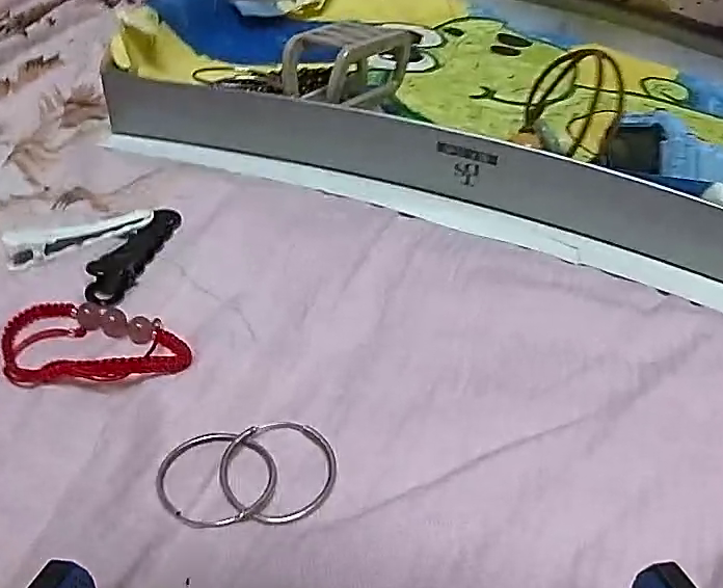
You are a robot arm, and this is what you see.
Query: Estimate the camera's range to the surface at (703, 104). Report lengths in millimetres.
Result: About 352 millimetres.
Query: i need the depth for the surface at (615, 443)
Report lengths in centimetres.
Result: Its depth is about 16.0 centimetres.
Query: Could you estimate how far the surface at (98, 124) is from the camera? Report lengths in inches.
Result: Around 12.0 inches.
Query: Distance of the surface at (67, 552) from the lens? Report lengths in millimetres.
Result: 129 millimetres, roughly.
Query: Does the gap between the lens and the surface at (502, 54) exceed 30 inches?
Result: No
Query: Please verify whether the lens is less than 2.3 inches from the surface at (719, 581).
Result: No
